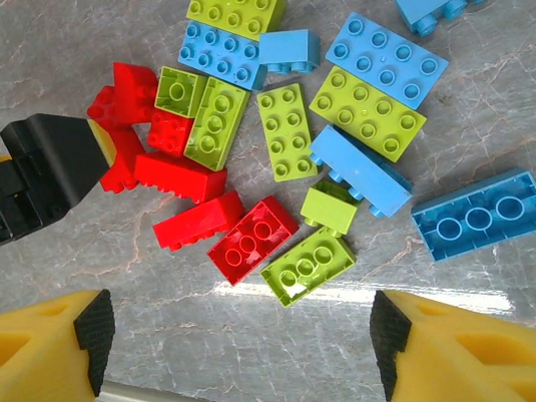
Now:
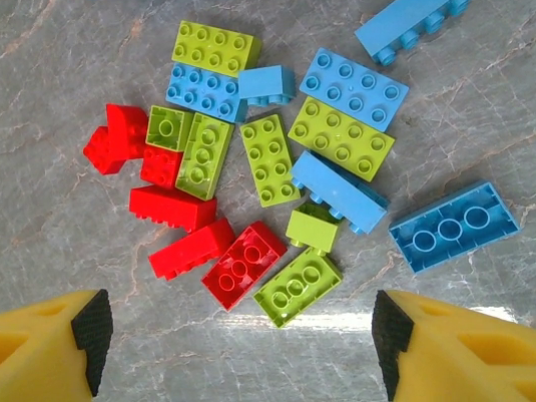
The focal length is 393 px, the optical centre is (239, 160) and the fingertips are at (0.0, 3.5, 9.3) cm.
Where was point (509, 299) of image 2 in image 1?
[532, 294]
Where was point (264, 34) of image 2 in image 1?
out of view
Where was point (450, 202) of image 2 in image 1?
[482, 189]
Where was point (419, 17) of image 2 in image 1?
out of view
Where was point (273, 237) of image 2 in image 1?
[284, 213]
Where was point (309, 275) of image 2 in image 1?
[320, 255]
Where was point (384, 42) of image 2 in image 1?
[427, 9]
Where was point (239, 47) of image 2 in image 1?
[262, 7]
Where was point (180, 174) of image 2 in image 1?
[190, 142]
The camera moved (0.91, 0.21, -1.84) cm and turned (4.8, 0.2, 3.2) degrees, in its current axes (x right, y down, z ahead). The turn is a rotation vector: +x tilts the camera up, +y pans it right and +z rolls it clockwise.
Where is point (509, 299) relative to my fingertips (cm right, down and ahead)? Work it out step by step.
In image 1: (532, 294)
Lens distortion: small
Without the rotation = (532, 294) rotated by (-4.8, -0.2, -3.2) degrees = (547, 314)
Shift in x = 547 - 509 = 38 px
Pixels from centre = 547 - 239 = 308 px
Depth = (focal length × move right - pixels from centre × move ahead) / shift = (393 × 0.91 - 308 × (-1.84)) / 38 = (357.63 - (-566.72)) / 38 = 924.35 / 38 = 24.3 cm
Right of the camera ≈ 16.9 cm
Down from the camera ≈ 8.7 cm
From the fingertips = (right, down, depth) - fingertips = (16.9, 8.7, 24.3) - (0.0, 3.5, 9.3) = (16.9, 5.2, 15.0) cm
Is that point where the fingertips would close? no
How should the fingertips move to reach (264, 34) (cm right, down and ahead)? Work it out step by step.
In image 1: out of view, so can't triangulate
Depth by eye ≈ 29.6 cm
Right of the camera = (x - centre x) × depth / focal length = (264 - 239) × 29.6 / 393 = 1.9 cm
Down from the camera = (y - centre y) × depth / focal length = (34 - 160) × 29.6 / 393 = -9.5 cm
From the fingertips = (right, down, depth) - fingertips = (1.9, -9.5, 29.6) - (0.0, 3.5, 9.3) = (1.9, -13.0, 20.3) cm
Is that point where the fingertips would close? no
